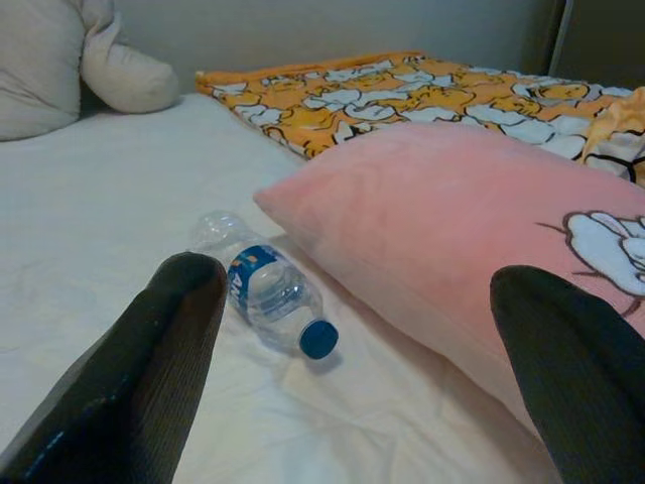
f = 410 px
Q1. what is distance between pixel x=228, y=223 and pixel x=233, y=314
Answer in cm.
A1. 11.5 cm

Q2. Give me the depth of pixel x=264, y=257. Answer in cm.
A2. 34.9 cm

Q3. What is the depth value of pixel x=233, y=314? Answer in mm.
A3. 369 mm

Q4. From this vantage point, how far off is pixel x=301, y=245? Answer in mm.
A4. 392 mm

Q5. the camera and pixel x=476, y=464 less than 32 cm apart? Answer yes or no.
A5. yes

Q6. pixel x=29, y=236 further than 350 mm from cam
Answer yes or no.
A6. yes

